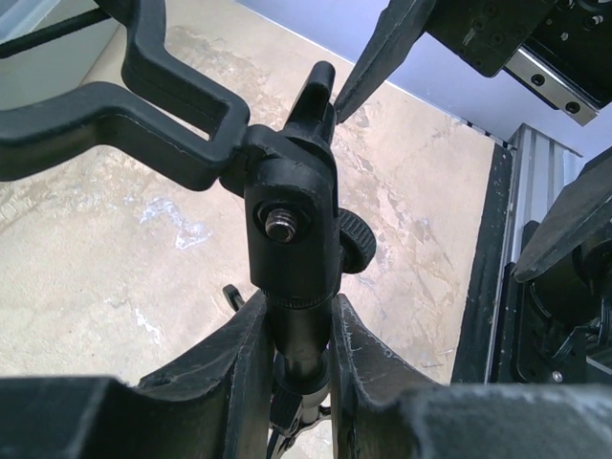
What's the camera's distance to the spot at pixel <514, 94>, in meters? 0.560 meters.
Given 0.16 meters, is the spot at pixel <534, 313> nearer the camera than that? Nope.
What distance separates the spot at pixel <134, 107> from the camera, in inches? 2.7 inches.
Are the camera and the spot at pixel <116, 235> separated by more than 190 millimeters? Yep.
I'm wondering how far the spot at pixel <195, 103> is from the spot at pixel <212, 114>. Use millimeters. 4 millimeters.
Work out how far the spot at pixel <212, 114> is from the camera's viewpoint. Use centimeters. 7.8 centimeters.
